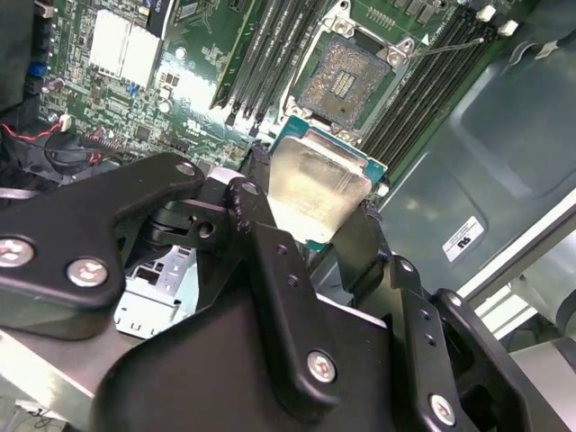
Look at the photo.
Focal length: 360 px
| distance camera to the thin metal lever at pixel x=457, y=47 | 25.7cm |
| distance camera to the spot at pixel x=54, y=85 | 28.0cm |
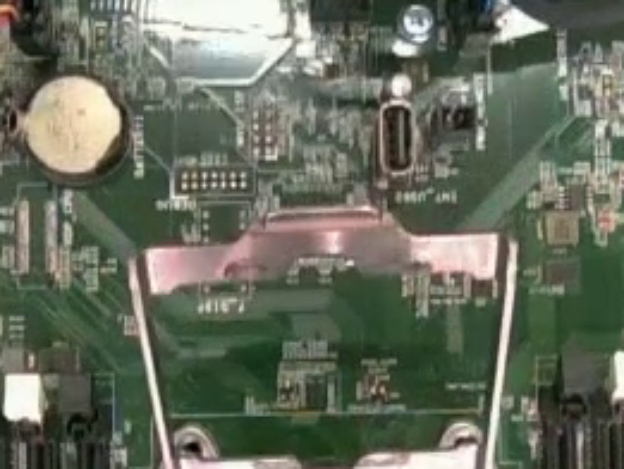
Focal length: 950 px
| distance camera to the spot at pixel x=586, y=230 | 19.7cm |
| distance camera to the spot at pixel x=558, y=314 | 19.5cm |
